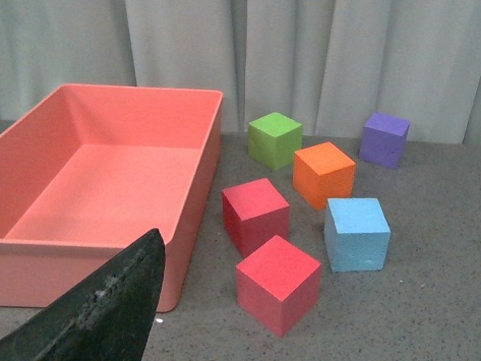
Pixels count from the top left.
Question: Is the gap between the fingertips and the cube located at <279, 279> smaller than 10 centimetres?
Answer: no

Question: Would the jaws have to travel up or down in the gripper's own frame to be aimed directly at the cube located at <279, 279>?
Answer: down

